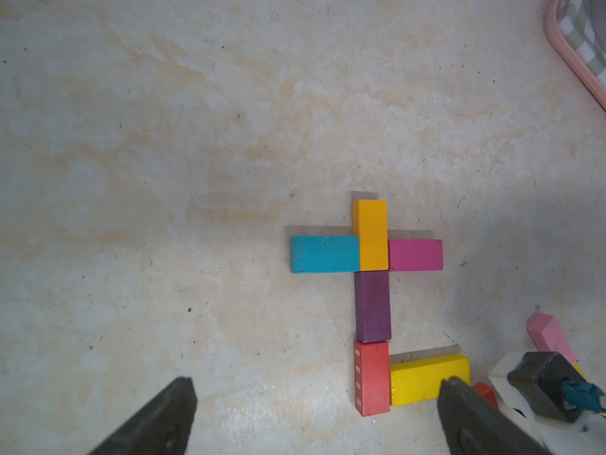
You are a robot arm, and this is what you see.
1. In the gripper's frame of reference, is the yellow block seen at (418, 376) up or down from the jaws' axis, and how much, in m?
It's 0.123 m down in the gripper's frame.
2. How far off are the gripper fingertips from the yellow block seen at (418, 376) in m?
About 0.184 m.
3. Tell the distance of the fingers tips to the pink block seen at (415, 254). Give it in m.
Around 0.179 m, I'd say.
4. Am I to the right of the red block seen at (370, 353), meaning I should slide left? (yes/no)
no
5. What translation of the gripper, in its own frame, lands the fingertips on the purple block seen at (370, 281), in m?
Move the gripper 0.055 m right, 0.046 m down and 0.123 m forward.
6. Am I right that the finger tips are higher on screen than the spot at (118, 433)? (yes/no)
Yes.
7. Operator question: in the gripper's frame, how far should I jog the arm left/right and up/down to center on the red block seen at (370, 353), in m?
The sideways and vertical offset from the gripper's axis to the red block seen at (370, 353) is 0.054 m right and 0.095 m down.
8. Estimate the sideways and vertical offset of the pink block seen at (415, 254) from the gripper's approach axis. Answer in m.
To center the pink block seen at (415, 254) on the tool axis, the gripper moves 0.101 m right and 0.033 m down.
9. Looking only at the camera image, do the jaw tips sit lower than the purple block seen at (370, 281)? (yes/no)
Yes.
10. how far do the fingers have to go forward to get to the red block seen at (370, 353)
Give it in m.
It's 0.093 m.
